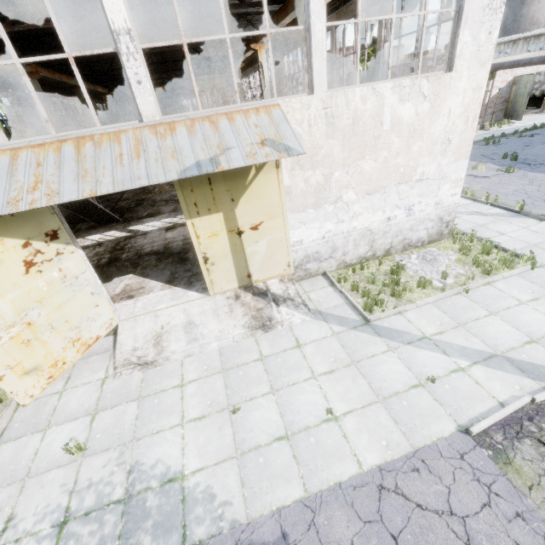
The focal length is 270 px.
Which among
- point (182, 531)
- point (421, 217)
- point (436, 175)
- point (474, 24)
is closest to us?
point (182, 531)

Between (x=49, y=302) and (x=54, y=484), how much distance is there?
3.70 metres

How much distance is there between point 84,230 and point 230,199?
43.7 feet

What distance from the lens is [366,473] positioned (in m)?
4.56

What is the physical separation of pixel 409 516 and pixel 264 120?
7.73m

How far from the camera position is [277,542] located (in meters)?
4.00

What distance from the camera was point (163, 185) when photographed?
21.6 m

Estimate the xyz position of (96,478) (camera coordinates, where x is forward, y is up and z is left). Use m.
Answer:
(5.06, -3.82, 3.27)

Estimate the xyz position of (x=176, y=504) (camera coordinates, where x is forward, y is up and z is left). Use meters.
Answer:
(4.55, -3.88, 1.60)

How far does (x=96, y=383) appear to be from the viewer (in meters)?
6.93

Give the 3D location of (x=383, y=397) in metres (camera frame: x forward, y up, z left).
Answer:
(5.61, -2.57, -2.29)

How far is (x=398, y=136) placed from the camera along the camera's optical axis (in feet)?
26.0

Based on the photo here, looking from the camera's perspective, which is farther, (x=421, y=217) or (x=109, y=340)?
(x=421, y=217)

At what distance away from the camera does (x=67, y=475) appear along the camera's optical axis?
5.17 meters

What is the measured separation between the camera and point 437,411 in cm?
523

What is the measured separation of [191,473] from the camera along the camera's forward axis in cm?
491

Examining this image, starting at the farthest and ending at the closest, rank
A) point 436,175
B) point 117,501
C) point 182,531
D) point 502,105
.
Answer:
point 502,105 → point 436,175 → point 117,501 → point 182,531

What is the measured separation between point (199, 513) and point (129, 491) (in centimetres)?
141

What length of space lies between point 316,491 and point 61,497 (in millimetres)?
4526

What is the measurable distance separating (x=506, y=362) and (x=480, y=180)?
1364 cm

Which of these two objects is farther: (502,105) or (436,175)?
(502,105)

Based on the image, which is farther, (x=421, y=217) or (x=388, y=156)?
(x=421, y=217)

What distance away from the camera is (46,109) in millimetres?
14609
